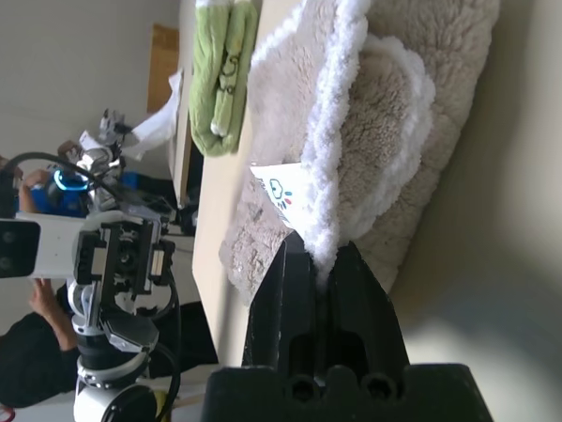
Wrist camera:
Which one is closer up, pixel (61, 257) or pixel (113, 8)? Answer: pixel (61, 257)
Hey, which is nearer the camera, pixel (126, 258) or pixel (222, 50)? Answer: pixel (126, 258)
nearer the camera? pixel (24, 268) or pixel (215, 101) Answer: pixel (24, 268)
Determine whether pixel (220, 296) is located at a distance greater than 200 millimeters from the camera. Write 1 for yes and 0 for no. Answer: 1
